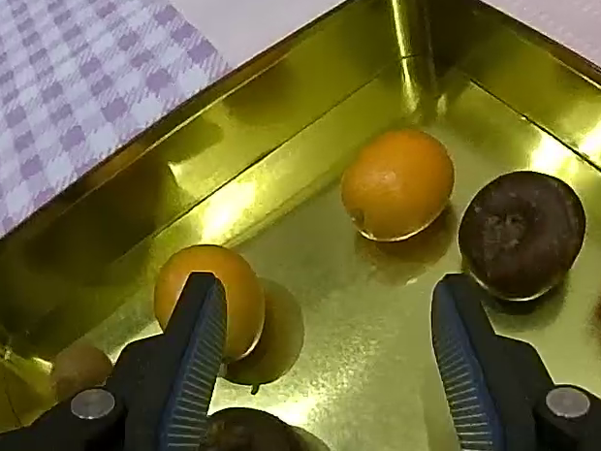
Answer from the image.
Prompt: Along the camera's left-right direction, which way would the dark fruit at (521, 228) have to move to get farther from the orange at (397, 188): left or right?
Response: right

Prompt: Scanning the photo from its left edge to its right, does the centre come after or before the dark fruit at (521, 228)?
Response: before

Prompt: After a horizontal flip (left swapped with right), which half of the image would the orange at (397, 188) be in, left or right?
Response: left

